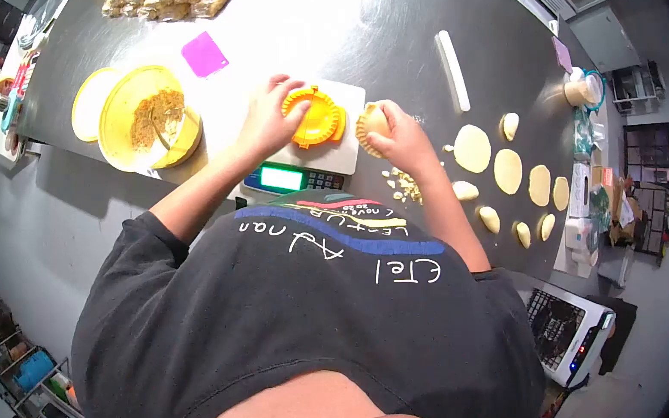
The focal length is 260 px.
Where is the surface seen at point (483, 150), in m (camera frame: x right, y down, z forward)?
(0.388, -0.148, 0.591)

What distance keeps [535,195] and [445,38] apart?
538 mm

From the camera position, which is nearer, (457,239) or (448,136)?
(457,239)

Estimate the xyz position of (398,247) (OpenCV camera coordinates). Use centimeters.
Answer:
(5.6, 3.3, 22.3)

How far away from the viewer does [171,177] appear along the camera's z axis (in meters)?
0.497

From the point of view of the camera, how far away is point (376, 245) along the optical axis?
22.7cm

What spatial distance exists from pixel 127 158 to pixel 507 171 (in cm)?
90.0

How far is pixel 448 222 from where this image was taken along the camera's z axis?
33.2 cm

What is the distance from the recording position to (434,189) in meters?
0.329

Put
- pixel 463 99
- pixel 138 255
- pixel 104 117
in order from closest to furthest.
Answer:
pixel 138 255
pixel 104 117
pixel 463 99

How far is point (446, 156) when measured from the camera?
58.4 cm

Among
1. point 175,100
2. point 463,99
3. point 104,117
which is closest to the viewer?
point 104,117

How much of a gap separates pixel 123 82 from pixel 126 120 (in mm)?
97

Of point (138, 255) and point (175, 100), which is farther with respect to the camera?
point (175, 100)

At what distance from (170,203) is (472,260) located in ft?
1.381

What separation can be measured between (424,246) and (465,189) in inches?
17.15

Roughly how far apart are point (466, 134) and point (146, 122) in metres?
0.738

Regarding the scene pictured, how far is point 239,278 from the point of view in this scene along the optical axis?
0.162m

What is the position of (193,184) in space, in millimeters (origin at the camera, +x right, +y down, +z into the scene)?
(-176, -30, 295)

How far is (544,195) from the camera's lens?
2.160 ft

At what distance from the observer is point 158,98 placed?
16.54 inches

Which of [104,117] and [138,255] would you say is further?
[104,117]

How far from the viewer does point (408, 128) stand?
0.325m
